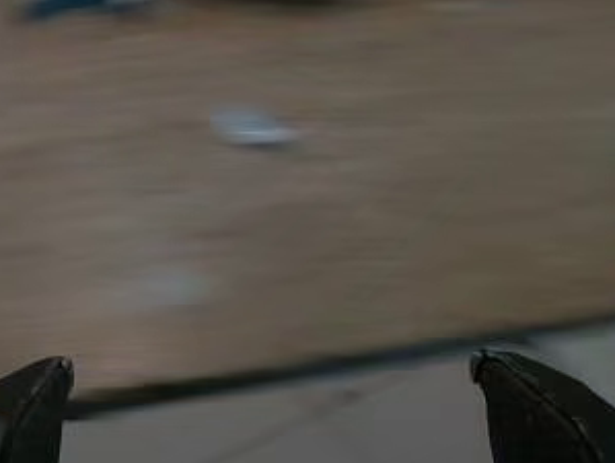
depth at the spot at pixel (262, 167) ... 31.8cm
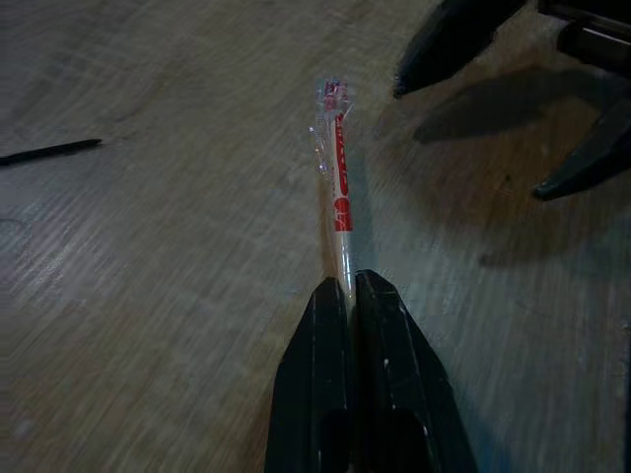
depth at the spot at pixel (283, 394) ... 7.0cm
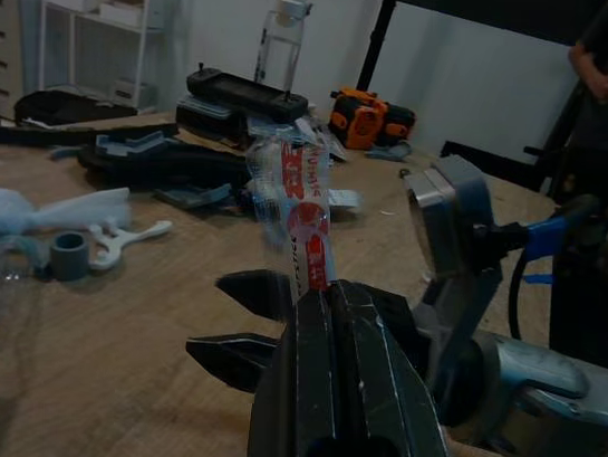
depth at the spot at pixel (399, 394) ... 6.9cm
